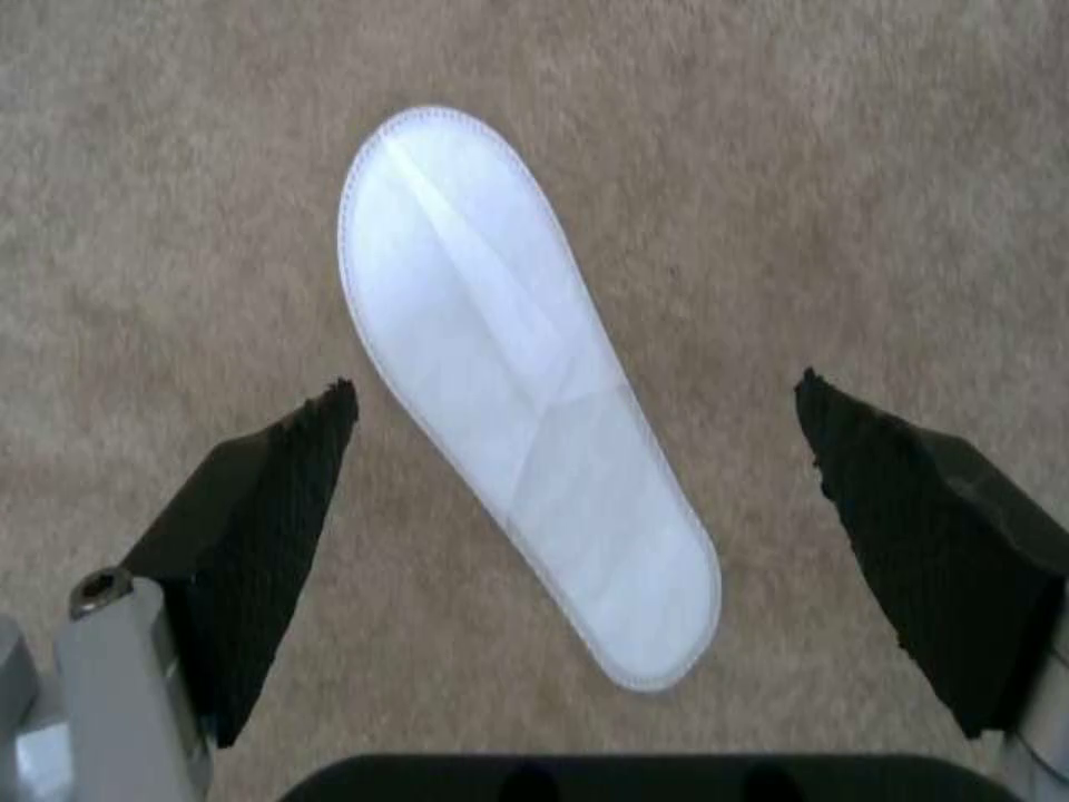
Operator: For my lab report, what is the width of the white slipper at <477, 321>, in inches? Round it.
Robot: I'd say 4 in.
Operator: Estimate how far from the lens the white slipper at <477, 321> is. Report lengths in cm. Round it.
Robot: I'd say 29 cm.
